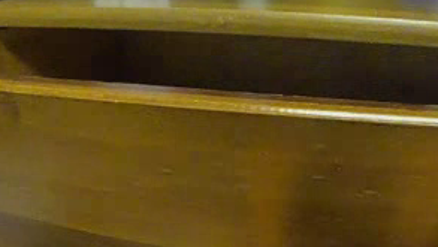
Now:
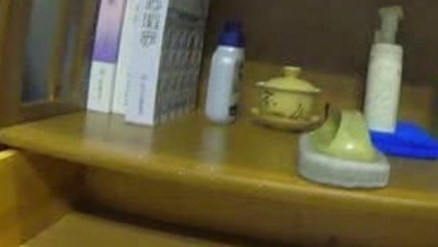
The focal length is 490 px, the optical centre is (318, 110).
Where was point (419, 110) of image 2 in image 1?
out of view
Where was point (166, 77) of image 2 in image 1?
out of view
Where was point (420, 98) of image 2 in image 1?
out of view
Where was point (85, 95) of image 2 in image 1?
out of view
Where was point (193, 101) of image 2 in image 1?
out of view
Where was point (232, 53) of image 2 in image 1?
out of view
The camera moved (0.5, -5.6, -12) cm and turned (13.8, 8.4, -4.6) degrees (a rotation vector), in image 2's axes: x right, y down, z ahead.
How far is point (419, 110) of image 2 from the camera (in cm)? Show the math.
In image 1: out of view, so can't triangulate
Depth ≈ 71.1 cm
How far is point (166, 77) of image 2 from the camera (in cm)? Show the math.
In image 1: out of view, so can't triangulate
Depth ≈ 52.1 cm
